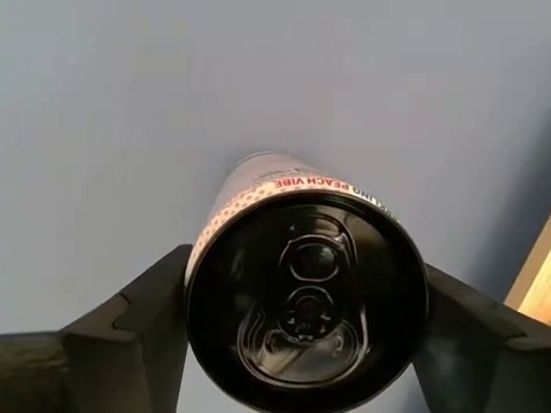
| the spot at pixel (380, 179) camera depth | 9.6 inches |
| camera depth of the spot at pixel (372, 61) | 9.1 inches |
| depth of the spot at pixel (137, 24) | 8.4 inches |
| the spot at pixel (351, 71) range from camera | 9.1 inches |
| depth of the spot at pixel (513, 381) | 2.4 inches |
